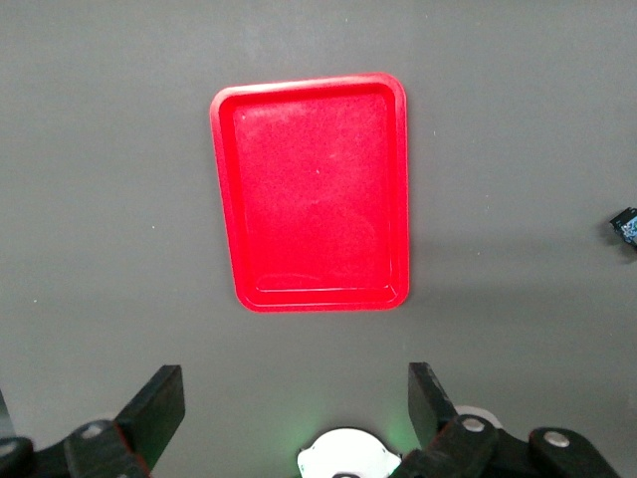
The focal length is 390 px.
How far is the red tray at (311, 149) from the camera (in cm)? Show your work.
True size ≈ 33.4 cm
Edge pixels: (307, 80), (314, 310)
Size in pixels = √((314 - 307)² + (310 - 80)²) = 230 px
Depth = focal length · true size / size in pixels = 390 · 33.4 / 230 = 56.6 cm
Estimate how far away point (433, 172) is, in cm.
54.6
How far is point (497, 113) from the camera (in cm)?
51.5
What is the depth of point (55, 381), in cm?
72.8
